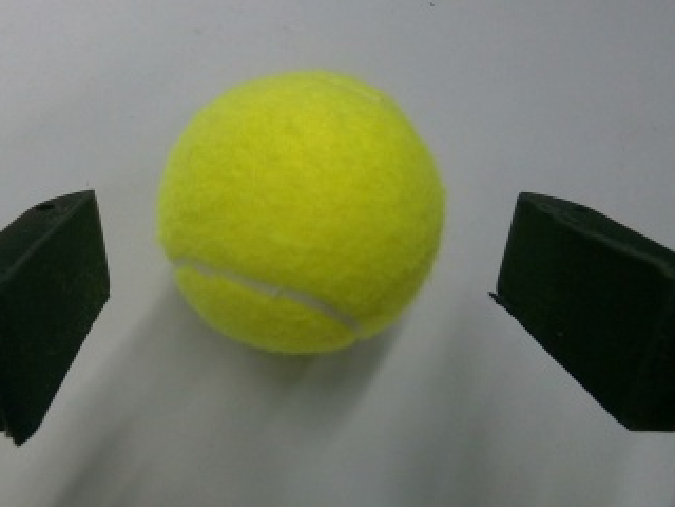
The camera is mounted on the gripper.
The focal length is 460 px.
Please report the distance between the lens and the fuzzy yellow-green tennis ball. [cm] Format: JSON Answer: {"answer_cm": 8.0}
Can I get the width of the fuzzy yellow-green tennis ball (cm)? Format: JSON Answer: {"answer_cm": 5.9}
